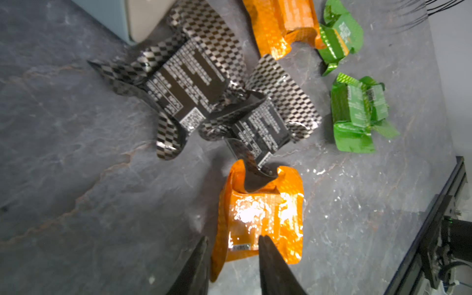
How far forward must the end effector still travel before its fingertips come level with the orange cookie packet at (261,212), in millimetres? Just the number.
16
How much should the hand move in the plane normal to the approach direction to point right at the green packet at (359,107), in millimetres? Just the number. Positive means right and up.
[136, 45]
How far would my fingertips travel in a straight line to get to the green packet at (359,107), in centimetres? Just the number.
18.5
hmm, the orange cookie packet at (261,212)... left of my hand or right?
right
